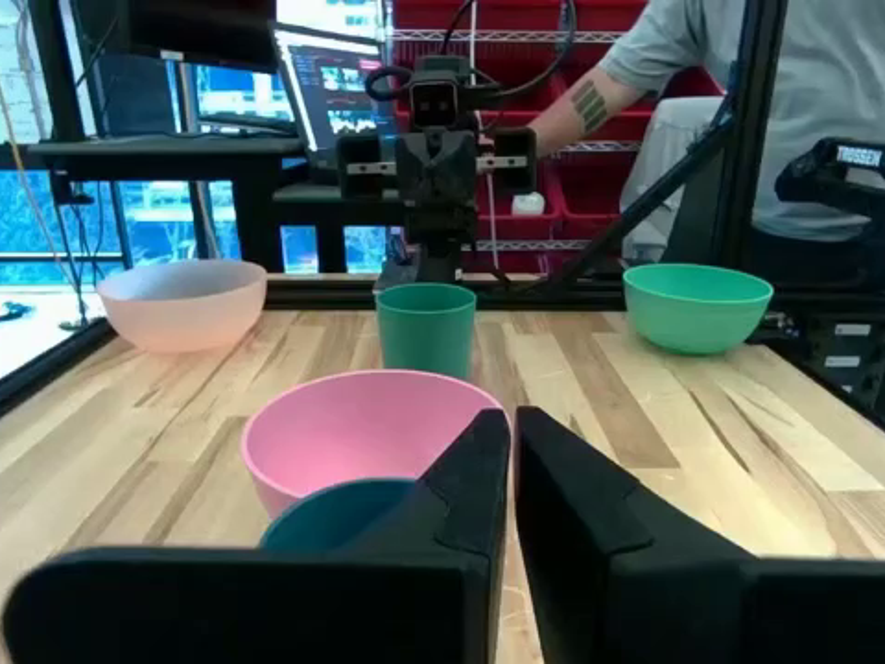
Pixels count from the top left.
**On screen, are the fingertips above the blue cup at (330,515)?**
yes

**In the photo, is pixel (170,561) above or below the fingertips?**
below

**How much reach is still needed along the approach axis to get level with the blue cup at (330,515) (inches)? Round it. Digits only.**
4

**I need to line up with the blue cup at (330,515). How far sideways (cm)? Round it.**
left by 6

